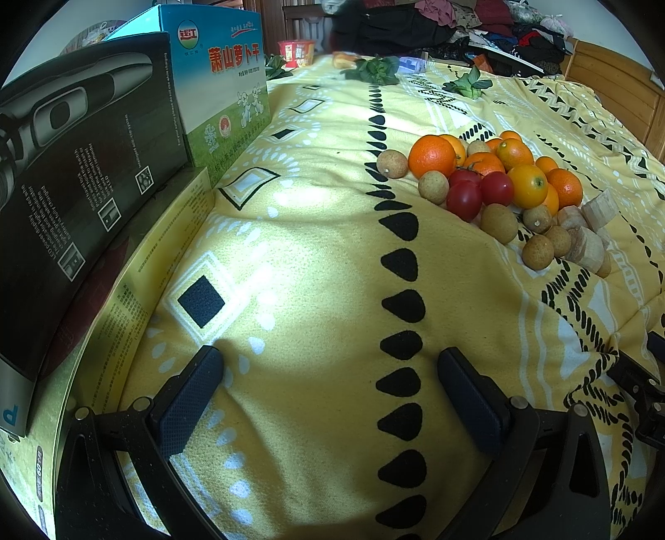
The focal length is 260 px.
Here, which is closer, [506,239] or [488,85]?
[506,239]

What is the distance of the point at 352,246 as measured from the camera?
0.107m

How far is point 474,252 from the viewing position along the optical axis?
0.108 meters

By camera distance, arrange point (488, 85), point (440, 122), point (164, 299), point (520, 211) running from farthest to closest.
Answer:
1. point (488, 85)
2. point (440, 122)
3. point (520, 211)
4. point (164, 299)

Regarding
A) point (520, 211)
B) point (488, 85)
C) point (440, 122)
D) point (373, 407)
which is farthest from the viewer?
point (488, 85)

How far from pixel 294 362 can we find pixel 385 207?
0.082 m

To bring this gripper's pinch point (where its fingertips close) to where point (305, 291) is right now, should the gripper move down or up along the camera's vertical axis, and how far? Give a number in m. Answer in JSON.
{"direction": "up", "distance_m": 0.029}

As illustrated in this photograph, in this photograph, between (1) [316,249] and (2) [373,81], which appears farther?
(2) [373,81]

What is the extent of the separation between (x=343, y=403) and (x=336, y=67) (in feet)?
2.852

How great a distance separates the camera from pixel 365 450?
0.068 meters

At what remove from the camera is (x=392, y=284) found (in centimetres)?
10.3

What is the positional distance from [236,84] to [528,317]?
10.79 inches

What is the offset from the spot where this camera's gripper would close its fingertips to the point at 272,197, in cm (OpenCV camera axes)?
(-3.6, -8.3, 1.6)

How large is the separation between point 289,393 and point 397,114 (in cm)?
30.4

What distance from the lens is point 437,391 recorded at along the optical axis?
0.267 feet

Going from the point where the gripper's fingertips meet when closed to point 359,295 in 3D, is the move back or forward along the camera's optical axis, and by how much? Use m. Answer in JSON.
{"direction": "back", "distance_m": 0.030}

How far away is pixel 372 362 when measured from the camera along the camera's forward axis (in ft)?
0.287

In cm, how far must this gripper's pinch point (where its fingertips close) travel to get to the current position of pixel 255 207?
9.1

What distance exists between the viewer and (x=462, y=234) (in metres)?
0.111

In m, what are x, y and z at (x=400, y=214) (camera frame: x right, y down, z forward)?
(0.031, -0.029, 0.113)

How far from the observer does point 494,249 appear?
108 millimetres

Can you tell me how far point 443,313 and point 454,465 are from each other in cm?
6.1

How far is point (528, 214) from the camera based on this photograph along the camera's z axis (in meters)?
0.147

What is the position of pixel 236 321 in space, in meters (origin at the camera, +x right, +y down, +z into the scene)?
(-0.040, 0.019, 0.101)

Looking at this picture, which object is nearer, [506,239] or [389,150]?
[506,239]

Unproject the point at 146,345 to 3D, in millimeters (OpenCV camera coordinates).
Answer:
(-85, 32, 92)

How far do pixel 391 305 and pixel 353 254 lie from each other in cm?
2.6
